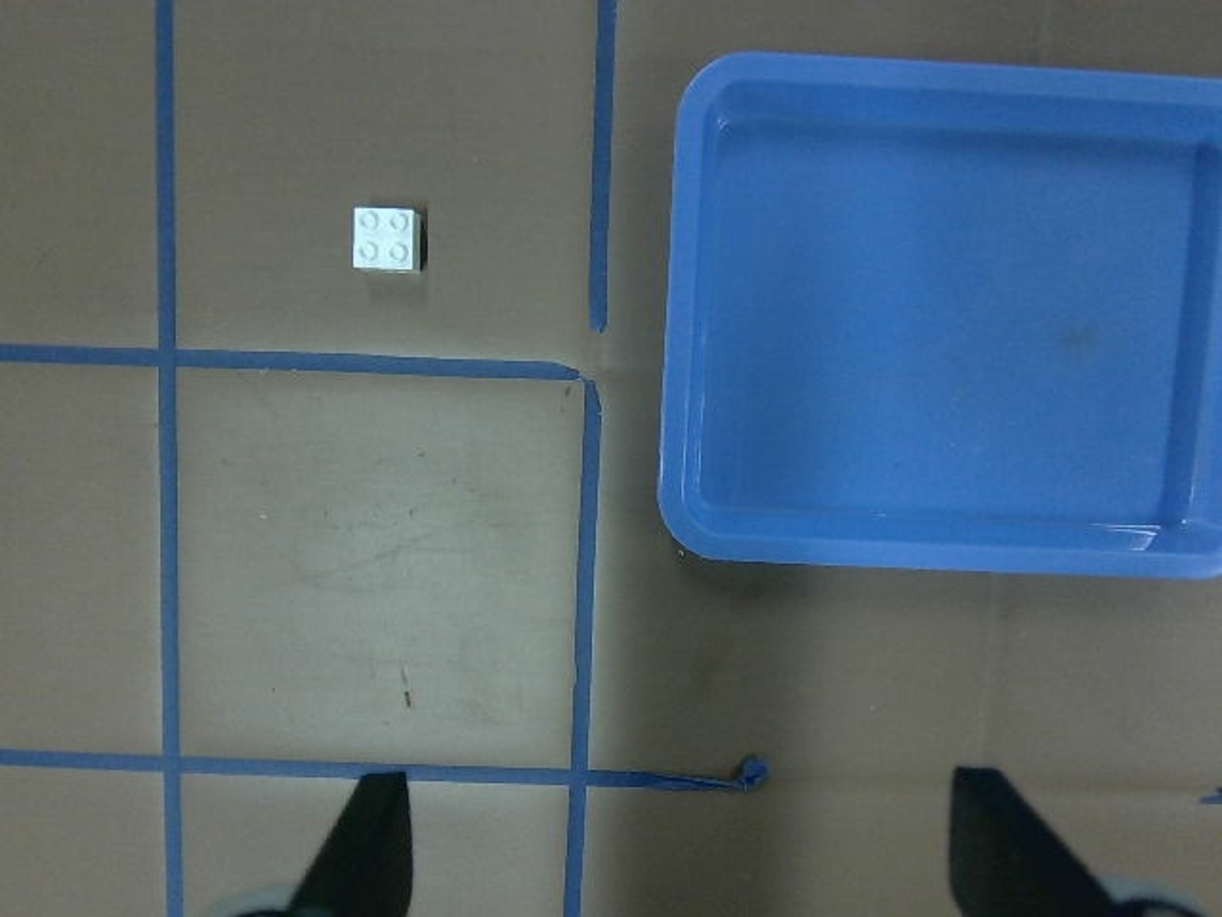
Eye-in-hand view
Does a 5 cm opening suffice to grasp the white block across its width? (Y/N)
Y
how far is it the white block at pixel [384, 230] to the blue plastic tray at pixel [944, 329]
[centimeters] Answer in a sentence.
From the white block at pixel [384, 230] to the blue plastic tray at pixel [944, 329] it is 31.5 cm.
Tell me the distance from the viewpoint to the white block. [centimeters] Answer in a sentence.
The range from the camera to the white block is 47.6 cm.
